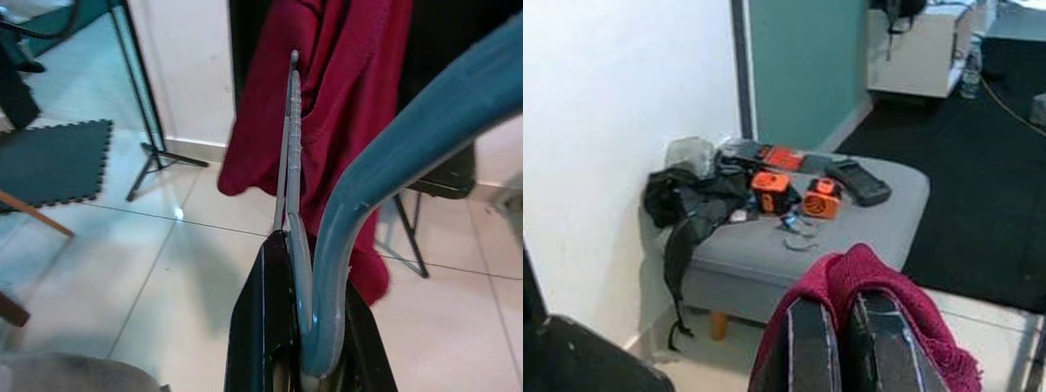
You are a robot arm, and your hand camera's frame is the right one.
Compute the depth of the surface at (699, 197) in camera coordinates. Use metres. 1.22 m
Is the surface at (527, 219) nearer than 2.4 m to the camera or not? yes
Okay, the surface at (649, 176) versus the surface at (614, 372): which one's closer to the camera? the surface at (614, 372)
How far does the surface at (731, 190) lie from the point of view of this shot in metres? 1.24 m
